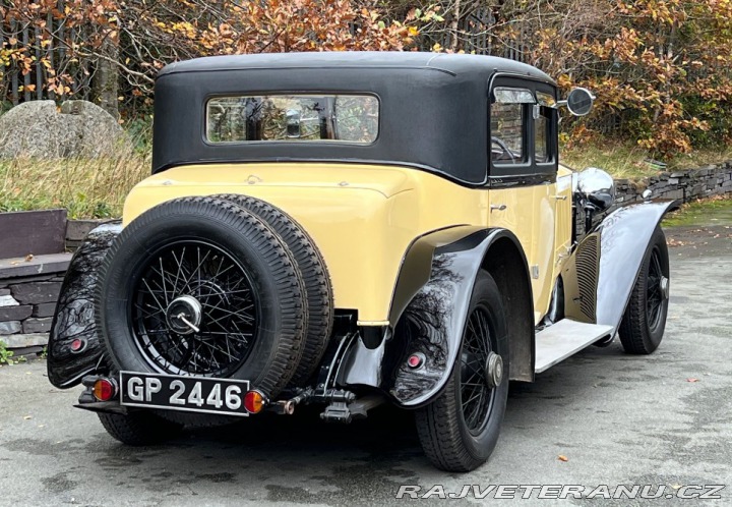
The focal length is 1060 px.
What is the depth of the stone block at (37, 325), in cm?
670.3
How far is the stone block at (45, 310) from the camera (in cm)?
669.5
